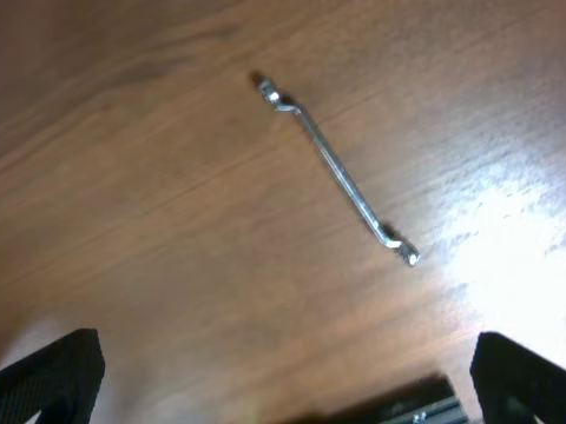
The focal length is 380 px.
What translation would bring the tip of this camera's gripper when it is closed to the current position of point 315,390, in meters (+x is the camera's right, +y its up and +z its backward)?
(0.028, -0.121, -0.238)

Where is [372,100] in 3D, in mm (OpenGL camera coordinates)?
(58, 73, -249)

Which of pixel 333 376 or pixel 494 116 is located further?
pixel 333 376

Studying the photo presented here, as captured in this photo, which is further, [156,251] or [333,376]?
[333,376]

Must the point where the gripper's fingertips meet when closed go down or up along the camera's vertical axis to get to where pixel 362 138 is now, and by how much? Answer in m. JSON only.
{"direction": "up", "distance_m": 0.084}

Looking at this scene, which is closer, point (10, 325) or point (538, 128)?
point (538, 128)

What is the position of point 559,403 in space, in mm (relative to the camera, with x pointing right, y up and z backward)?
(48, -33, -65)

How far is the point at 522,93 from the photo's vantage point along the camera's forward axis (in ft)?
0.805

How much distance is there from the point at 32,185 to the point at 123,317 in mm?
121

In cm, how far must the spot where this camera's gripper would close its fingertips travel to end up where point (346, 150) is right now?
18.7

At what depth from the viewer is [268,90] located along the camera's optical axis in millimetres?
247

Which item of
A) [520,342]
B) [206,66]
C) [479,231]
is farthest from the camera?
[520,342]

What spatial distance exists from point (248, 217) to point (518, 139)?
0.193 m

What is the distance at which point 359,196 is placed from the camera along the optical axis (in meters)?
0.270

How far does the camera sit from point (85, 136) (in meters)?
0.260

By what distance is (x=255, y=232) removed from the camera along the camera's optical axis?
11.11 inches

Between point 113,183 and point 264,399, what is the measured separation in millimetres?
224

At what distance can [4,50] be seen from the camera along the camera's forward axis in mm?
242

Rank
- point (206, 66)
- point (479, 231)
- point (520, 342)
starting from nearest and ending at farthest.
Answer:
1. point (206, 66)
2. point (479, 231)
3. point (520, 342)

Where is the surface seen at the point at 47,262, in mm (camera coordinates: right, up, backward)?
(-181, -38, -293)

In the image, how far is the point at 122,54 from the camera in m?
0.242

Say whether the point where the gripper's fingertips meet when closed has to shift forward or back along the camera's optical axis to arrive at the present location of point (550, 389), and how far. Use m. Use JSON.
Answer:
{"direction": "back", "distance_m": 0.027}

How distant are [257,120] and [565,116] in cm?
20.5

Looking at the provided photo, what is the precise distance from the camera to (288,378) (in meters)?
0.329

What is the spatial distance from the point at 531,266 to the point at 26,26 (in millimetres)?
387

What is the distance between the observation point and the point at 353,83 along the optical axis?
0.245 metres

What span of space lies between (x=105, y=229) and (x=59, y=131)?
7.5 cm
